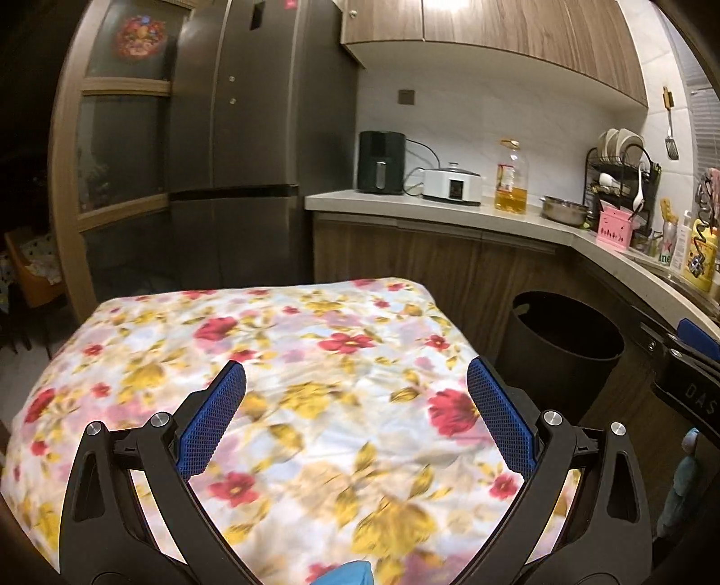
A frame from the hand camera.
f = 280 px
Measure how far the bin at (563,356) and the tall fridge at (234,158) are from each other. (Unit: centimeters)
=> Estimated: 107.7 cm.
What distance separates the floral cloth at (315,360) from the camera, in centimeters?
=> 35.3 cm from the camera.
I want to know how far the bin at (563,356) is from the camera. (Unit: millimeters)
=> Estimated at 267 mm.
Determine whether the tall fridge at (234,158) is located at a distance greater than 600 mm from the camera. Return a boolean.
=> true
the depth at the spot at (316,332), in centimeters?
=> About 41.9 cm.
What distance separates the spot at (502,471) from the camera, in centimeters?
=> Its depth is about 20.2 cm.
